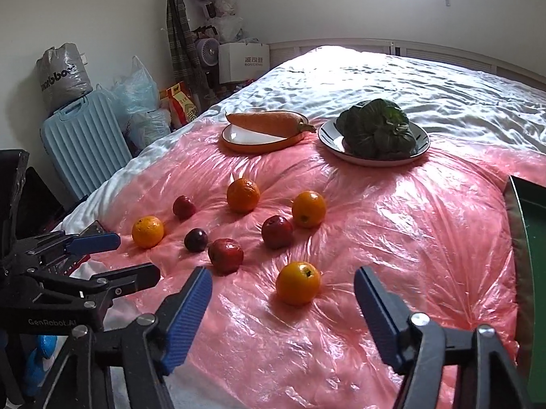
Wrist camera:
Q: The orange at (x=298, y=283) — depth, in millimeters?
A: 190 mm
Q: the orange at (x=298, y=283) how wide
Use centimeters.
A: 3.6 cm
